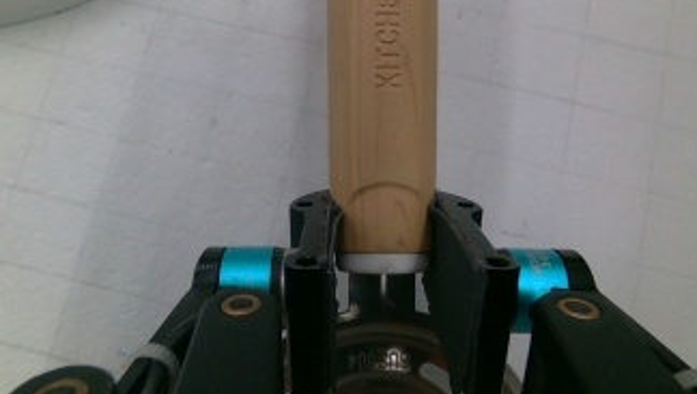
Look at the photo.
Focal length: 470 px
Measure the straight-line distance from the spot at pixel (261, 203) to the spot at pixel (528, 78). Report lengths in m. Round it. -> approximately 0.08 m
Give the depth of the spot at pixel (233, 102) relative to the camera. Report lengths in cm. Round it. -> approximately 13 cm
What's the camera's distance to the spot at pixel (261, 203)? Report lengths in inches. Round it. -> approximately 5 in
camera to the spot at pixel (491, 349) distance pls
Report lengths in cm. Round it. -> approximately 7 cm
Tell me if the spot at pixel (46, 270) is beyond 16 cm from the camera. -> no
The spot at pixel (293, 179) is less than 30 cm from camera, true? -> yes
